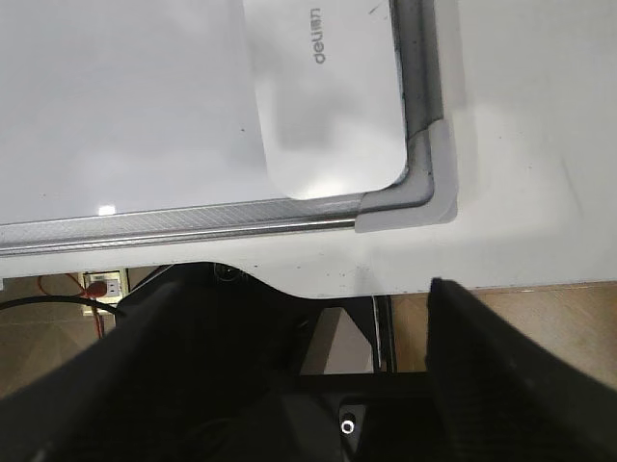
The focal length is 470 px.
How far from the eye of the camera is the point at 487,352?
87 mm

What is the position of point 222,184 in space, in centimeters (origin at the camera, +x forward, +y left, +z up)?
(24.3, 4.5, 1.5)

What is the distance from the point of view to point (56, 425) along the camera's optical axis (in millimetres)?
65

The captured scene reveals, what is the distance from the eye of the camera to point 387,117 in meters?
0.20

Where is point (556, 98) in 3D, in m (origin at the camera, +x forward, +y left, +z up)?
(0.222, -0.115, 0.054)

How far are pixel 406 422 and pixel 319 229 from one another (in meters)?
0.12

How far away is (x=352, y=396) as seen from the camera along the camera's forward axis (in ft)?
0.85

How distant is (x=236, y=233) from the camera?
0.792 feet

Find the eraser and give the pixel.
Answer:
(323, 96)

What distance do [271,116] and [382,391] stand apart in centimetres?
16.0

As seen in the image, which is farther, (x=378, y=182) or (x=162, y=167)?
(x=162, y=167)

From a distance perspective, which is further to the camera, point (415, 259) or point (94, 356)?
point (415, 259)

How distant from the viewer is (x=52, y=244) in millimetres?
260

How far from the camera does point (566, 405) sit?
0.225 feet

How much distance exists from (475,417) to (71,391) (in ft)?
0.24

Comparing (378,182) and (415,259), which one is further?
(415,259)

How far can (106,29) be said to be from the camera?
0.25 metres

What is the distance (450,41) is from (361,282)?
12.6 centimetres
